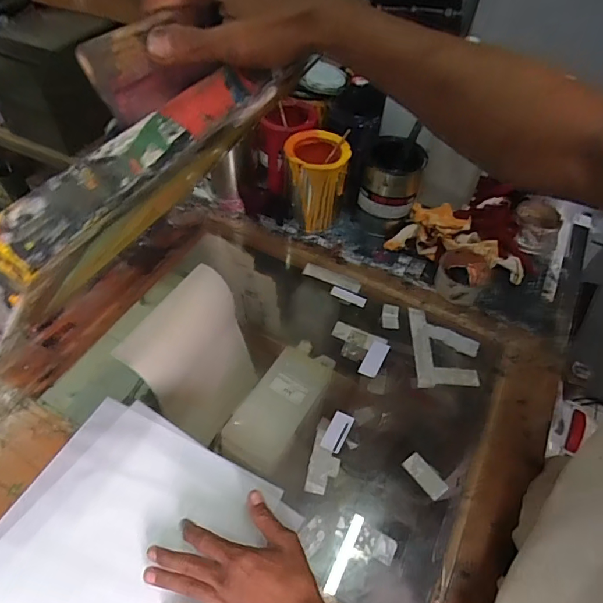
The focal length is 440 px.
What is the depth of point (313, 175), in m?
0.75
